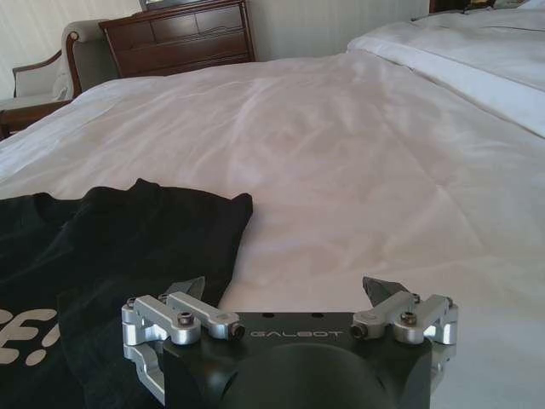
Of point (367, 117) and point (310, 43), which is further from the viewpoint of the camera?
point (310, 43)

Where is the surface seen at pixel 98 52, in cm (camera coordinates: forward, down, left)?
(273.5, -128.2, 140.7)

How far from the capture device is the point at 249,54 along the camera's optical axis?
268.2cm

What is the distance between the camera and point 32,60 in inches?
124.88

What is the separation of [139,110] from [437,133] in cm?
69.4

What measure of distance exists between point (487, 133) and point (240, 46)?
2.561 meters

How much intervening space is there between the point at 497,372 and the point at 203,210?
0.312m

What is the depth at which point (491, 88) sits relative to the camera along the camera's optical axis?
515 mm

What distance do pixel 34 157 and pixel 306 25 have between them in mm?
2924

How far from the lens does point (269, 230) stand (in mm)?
359

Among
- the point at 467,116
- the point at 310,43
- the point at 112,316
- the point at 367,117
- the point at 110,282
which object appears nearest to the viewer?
the point at 112,316

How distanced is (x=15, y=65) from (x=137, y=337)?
4124mm

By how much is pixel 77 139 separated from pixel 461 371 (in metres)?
0.759

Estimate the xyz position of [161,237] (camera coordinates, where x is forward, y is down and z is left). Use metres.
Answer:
(0.372, 0.034, 0.119)

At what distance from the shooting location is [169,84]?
42.43 inches

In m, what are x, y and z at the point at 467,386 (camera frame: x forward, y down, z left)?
(0.193, 0.105, -0.116)

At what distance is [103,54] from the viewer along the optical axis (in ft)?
9.252

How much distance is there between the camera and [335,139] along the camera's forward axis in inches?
20.03

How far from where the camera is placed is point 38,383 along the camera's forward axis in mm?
236

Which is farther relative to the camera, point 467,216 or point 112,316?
point 467,216

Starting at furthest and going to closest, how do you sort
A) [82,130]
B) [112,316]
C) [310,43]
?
[310,43]
[82,130]
[112,316]

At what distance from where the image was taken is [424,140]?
46.6cm

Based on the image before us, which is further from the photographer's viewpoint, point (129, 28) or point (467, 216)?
point (129, 28)
